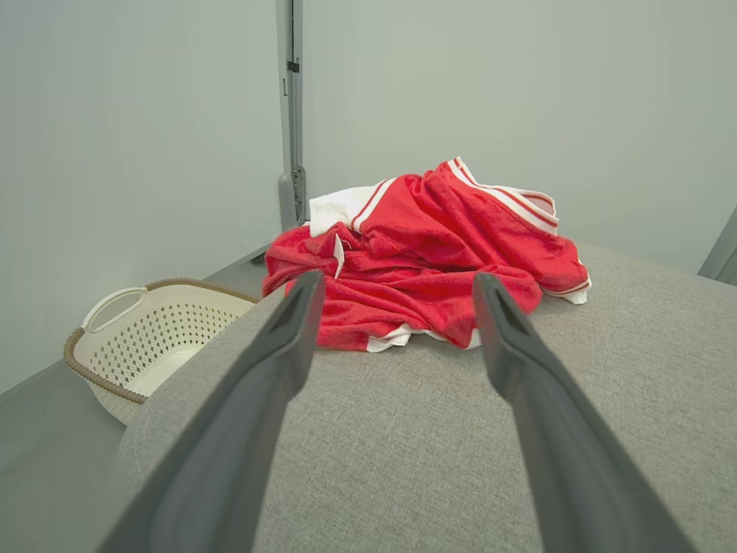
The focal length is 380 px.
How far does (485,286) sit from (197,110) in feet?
2.450

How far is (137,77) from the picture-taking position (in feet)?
1.878

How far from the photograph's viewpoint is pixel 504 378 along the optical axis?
8.1 cm

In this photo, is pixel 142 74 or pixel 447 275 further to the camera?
pixel 142 74

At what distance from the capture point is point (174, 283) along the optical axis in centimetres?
70.4

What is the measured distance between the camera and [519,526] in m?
0.203

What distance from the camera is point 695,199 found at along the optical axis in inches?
25.14

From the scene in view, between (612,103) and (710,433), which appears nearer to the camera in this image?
(710,433)

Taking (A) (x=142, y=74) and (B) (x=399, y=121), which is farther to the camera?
(B) (x=399, y=121)

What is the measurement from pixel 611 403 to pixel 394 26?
807mm

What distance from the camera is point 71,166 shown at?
1.754 ft

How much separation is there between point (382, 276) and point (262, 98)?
66.6 centimetres

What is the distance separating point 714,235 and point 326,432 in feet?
2.630

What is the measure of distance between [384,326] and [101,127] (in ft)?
1.798

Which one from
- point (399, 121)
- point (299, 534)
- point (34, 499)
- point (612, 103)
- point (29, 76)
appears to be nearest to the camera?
point (299, 534)

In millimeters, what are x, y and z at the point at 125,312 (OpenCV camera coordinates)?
(-422, 62, 664)

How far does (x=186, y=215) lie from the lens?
0.739 m

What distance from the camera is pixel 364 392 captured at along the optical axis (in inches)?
10.47

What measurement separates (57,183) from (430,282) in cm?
55.5

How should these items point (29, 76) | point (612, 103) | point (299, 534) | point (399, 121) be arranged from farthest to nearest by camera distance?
point (399, 121), point (612, 103), point (29, 76), point (299, 534)

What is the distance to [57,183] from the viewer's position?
1.729 ft

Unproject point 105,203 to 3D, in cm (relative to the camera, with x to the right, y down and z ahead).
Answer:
(-41.4, -11.6, 59.5)

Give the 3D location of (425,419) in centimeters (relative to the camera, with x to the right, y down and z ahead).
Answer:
(3.8, 9.5, 25.1)
